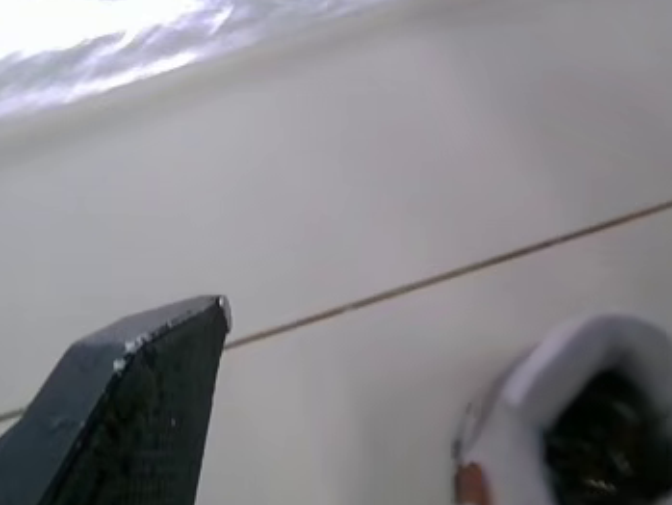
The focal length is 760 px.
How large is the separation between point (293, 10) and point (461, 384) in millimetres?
152

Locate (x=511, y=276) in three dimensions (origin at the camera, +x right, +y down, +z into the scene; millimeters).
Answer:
(54, 7, 231)

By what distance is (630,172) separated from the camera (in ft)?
0.812

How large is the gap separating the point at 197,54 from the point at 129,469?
225mm

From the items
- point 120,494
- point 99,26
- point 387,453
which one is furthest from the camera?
point 99,26

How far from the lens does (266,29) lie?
27.9 cm

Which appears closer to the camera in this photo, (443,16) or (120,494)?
(120,494)

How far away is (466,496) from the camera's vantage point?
0.196 m

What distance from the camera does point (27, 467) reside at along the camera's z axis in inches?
2.55

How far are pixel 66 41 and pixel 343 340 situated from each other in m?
0.153

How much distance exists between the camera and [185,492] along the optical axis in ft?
0.281

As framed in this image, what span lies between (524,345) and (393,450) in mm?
49

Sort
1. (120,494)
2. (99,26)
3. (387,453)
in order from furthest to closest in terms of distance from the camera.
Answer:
(99,26)
(387,453)
(120,494)

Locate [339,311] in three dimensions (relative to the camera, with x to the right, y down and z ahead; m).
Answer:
(0.002, 0.018, 0.231)

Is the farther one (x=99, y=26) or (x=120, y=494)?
(x=99, y=26)

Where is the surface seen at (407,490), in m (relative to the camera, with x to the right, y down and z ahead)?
(0.019, 0.064, 0.203)

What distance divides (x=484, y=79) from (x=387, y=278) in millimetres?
85

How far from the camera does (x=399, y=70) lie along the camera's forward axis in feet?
0.881

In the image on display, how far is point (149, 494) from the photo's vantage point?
0.076 meters

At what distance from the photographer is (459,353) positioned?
220 mm

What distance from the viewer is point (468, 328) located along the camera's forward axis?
22.3 cm

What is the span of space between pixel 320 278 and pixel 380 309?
2.1 centimetres

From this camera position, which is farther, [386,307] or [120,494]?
[386,307]
